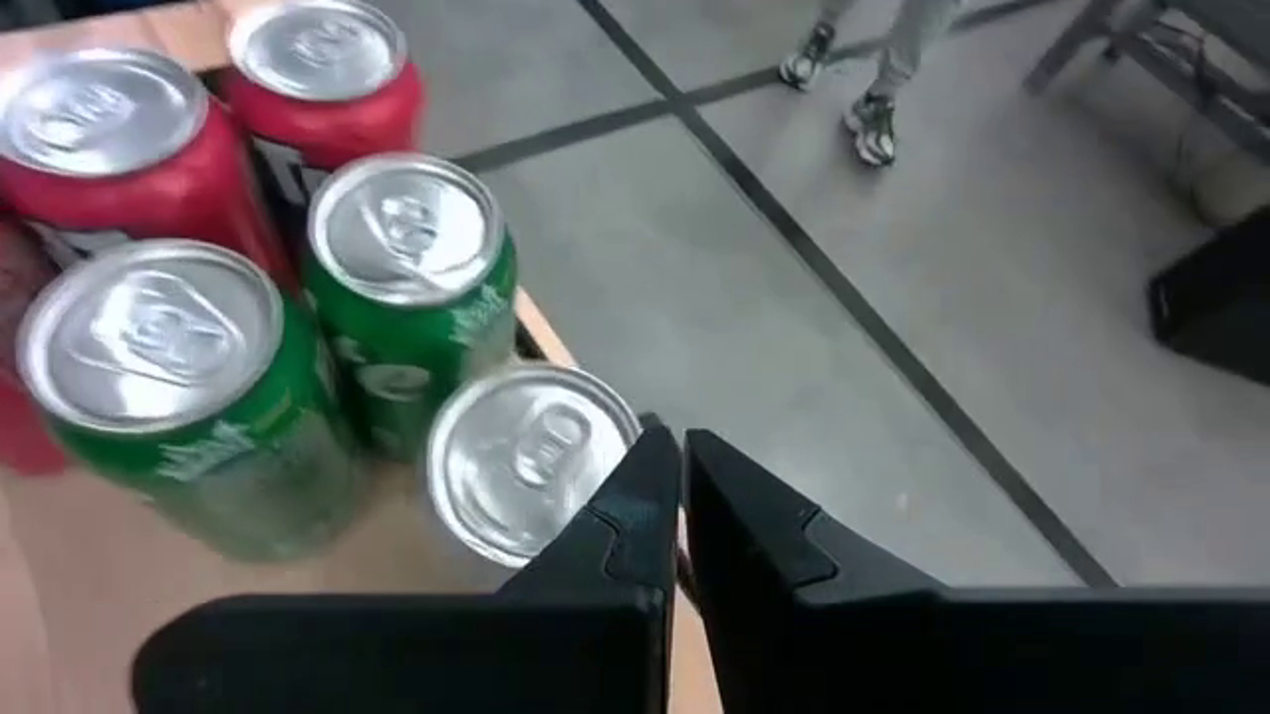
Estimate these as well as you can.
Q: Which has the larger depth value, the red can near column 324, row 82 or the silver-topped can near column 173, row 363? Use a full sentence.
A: Between the red can near column 324, row 82 and the silver-topped can near column 173, row 363, the more distant from the lens is the red can.
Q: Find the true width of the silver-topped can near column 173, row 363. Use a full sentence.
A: The span of the silver-topped can near column 173, row 363 from edge to edge is 0.058 meters.
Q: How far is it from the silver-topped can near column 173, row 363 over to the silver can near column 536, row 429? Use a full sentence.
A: Taking depth into account, the silver-topped can near column 173, row 363 and the silver can near column 536, row 429 are 0.088 meters apart.
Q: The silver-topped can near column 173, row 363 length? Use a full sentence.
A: The length of the silver-topped can near column 173, row 363 is about 0.119 meters.
